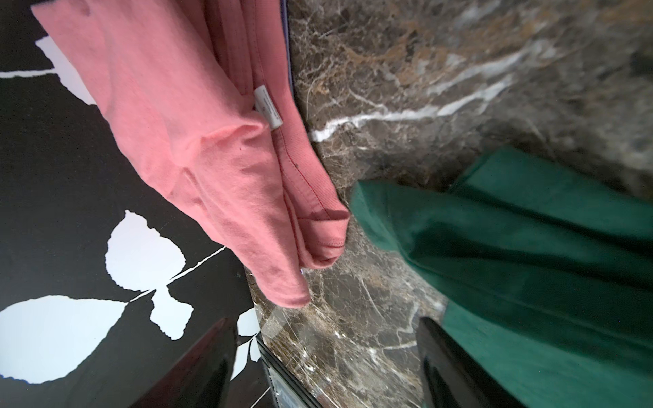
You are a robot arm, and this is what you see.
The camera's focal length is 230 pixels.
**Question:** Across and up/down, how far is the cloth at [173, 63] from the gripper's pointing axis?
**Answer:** left: 2.9in, up: 3.7in

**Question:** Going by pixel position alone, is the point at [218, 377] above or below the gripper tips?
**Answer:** below

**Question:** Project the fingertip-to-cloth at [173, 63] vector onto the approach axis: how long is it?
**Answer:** 2.7in

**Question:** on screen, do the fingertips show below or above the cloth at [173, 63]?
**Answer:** below

